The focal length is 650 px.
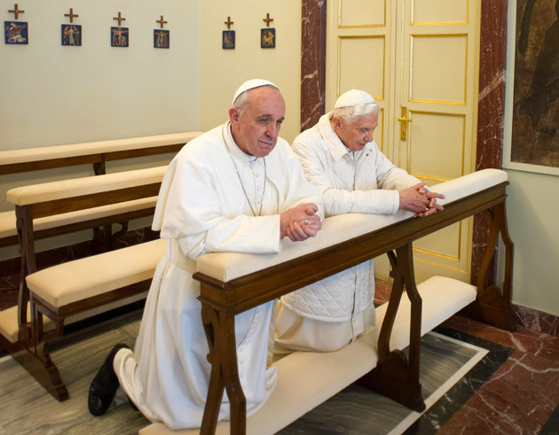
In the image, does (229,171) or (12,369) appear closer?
(229,171)

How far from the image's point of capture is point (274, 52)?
5906 mm

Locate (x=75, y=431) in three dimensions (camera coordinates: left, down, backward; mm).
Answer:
(1048, 1106, -3348)

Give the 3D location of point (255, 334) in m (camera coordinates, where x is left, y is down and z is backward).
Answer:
(0.10, 0.52, -2.87)

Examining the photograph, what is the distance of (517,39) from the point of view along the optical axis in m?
4.23

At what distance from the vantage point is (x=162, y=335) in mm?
2947

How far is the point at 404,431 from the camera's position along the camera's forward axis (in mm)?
3326

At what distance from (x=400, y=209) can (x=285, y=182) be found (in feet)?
2.08

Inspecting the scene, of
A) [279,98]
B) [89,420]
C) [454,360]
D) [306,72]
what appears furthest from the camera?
[306,72]

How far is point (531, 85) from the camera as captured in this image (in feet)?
13.8

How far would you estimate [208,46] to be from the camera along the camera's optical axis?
6.48 m

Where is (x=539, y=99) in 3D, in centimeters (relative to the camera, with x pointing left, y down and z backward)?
(-168, -76, -419)

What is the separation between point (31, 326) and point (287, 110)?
302cm

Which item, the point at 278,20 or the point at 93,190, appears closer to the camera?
the point at 93,190

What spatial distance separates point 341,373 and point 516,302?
6.30 feet

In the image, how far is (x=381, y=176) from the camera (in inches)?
155

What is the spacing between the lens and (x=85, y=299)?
361cm

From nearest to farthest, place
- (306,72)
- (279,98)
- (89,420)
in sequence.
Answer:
(279,98) < (89,420) < (306,72)

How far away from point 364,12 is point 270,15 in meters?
1.08

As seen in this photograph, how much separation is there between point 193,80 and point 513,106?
3.41m

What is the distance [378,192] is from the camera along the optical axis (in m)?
3.32

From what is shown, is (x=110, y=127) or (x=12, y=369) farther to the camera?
(x=110, y=127)

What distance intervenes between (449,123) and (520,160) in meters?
0.61
